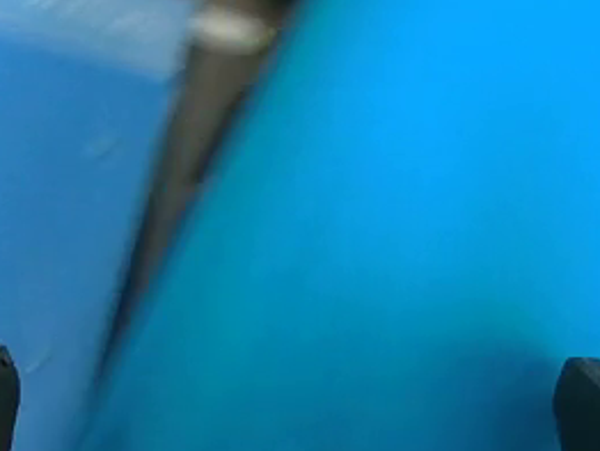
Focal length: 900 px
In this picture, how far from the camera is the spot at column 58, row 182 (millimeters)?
In this image, the depth of the spot at column 58, row 182 is roughly 377 mm.
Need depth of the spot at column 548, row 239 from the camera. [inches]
The camera is separated from the spot at column 548, row 239 by 6.4 in.
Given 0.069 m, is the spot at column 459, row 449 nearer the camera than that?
Nope.
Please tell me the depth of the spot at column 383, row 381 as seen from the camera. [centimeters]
From the lens, the spot at column 383, row 381 is about 15.1 cm away.
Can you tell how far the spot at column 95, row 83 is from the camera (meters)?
In this image, the depth of the spot at column 95, row 83 is roughly 0.393 m.
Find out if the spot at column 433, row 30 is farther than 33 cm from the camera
Nope.
